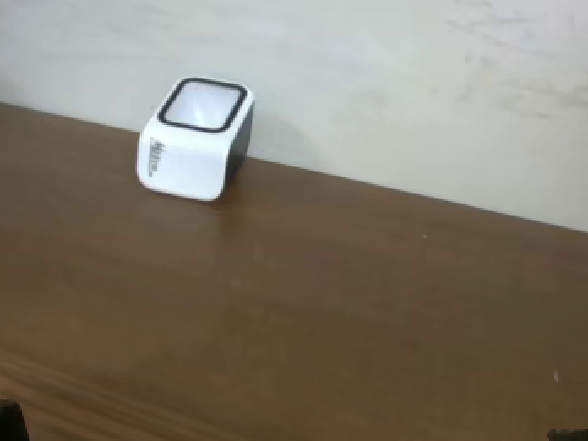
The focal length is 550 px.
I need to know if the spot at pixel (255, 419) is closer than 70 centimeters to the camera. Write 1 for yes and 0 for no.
1
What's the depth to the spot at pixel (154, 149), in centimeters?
The depth is 52.7 centimeters.
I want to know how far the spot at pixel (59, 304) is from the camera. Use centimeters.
It's roughly 38.0 centimeters from the lens.
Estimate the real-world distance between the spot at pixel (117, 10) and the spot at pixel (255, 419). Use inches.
Approximately 19.8 inches.
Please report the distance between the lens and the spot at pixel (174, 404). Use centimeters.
Estimated at 31.4 centimeters.
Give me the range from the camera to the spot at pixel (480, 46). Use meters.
The depth is 0.536 meters.
